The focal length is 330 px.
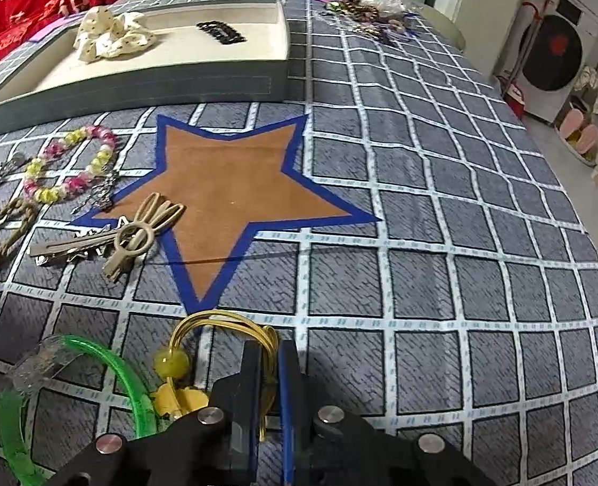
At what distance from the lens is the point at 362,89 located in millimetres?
258

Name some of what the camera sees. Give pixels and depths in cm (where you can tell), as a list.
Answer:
- brown star [233, 183]: 17.8 cm
- green bangle [121, 372]
- grey-green tray [132, 90]: 20.4 cm
- yellow hair tie [222, 324]

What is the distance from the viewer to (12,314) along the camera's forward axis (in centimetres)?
11.7

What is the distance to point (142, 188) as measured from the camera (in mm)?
171

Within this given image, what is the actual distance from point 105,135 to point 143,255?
10.4 centimetres

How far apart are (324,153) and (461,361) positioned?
0.466ft

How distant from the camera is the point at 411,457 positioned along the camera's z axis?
0.208ft

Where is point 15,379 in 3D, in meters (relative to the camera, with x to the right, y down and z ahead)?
(-0.127, 0.059, 0.096)

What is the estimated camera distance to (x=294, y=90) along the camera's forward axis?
9.64 inches

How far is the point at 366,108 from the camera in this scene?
0.779 ft

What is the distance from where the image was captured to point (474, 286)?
0.156m

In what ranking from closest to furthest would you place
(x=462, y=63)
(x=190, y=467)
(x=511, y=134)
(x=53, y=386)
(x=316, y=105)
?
(x=190, y=467) → (x=53, y=386) → (x=316, y=105) → (x=511, y=134) → (x=462, y=63)

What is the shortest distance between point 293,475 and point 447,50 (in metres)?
0.509

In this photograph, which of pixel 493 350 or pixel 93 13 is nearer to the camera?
pixel 493 350

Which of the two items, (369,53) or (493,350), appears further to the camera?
(369,53)

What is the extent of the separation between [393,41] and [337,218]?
0.337 m

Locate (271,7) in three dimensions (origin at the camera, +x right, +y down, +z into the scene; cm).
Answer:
(-2.5, -29.0, 32.6)

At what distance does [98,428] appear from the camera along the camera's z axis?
10.0 cm
